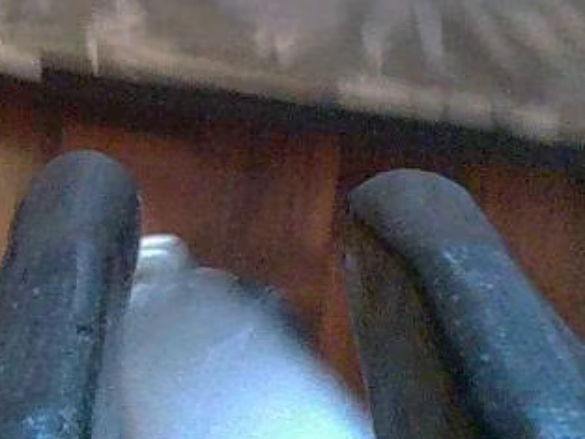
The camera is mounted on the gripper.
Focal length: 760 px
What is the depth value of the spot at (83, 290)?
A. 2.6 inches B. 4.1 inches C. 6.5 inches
A.
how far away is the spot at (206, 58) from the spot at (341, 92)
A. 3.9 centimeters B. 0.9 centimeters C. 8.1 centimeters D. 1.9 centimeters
C.
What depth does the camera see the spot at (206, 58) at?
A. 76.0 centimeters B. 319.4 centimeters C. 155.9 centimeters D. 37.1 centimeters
D.
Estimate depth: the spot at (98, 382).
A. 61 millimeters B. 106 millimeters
A.
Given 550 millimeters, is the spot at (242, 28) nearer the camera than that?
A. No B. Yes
B.
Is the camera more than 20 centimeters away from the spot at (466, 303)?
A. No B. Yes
A.
